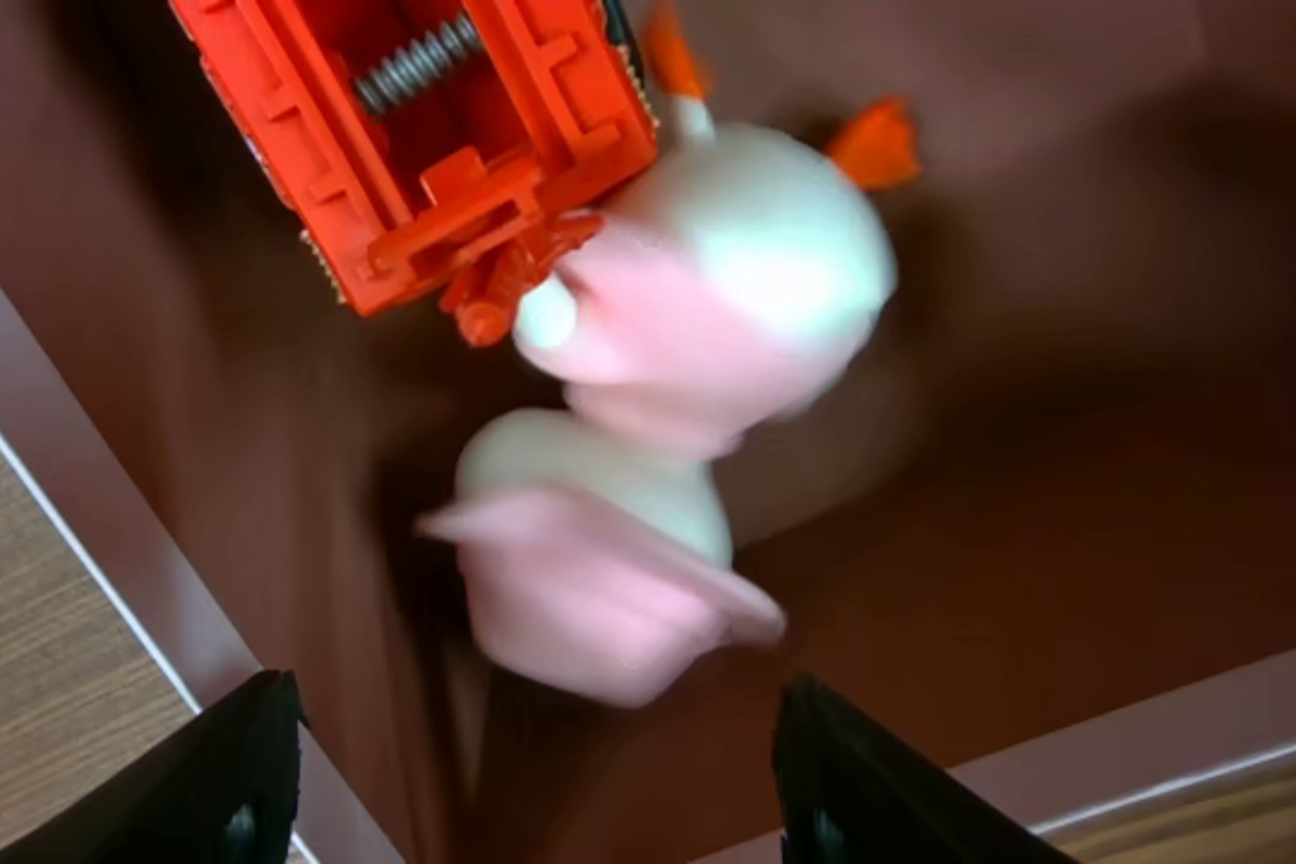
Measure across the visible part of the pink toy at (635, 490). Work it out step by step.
Actual size ~ 10.3 cm
Edges: (562, 686), (771, 131)
Size in pixels = sqrt((771 - 562)**2 + (686 - 131)**2) = 593 px
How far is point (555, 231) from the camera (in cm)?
9.9
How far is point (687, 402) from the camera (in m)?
0.129
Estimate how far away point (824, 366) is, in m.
0.125
